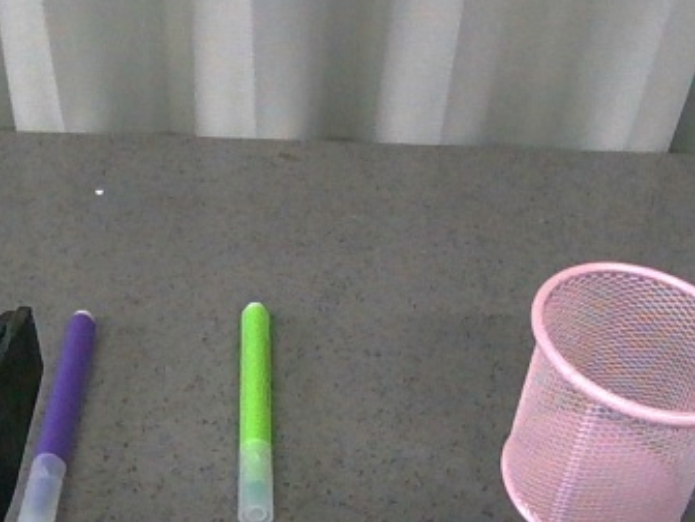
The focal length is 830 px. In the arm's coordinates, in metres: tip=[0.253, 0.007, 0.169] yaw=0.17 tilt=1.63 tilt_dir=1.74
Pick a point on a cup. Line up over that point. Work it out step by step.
Cup: pixel (611, 417)
Where the gripper would land: below the picture
Offset right in the picture ≈ 0.118 m
Offset up in the picture ≈ 0.155 m
Picture right, in the arm's axes = (cos(yaw), sin(yaw)) = (cos(0.17), sin(0.17)) = (0.986, 0.169)
Picture up, in the arm's axes = (-sin(yaw), cos(yaw)) = (-0.169, 0.986)
Move = offset right × picture right + offset up × picture up = 0.118 × (0.986, 0.169) + 0.155 × (-0.169, 0.986) = (0.090, 0.173) m
New position = tip + move = (0.253, 0.007) + (0.090, 0.173) = (0.343, 0.180) m
Length of the move = √(0.090² + 0.173²) = 0.195 m
Lined up already (within 0.02 m)? 0.195 ≥ 0.02, so no
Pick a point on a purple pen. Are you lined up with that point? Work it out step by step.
Purple pen: pixel (52, 421)
Where the gripper would land: below the picture
Offset right in the picture ≈ -0.118 m
Offset up in the picture ≈ 0.224 m
Picture right, in the arm's axes = (cos(yaw), sin(yaw)) = (cos(0.17), sin(0.17)) = (0.986, 0.169)
Picture up, in the arm's axes = (-sin(yaw), cos(yaw)) = (-0.169, 0.986)
Move = offset right × picture right + offset up × picture up = -0.118 × (0.986, 0.169) + 0.224 × (-0.169, 0.986) = (-0.154, 0.201) m
New position = tip + move = (0.253, 0.007) + (-0.154, 0.201) = (0.099, 0.208) m
Length of the move = √((-0.154)² + 0.201²) = 0.253 m
Lined up (within 0.02 m)? 0.253 ≥ 0.02, so no
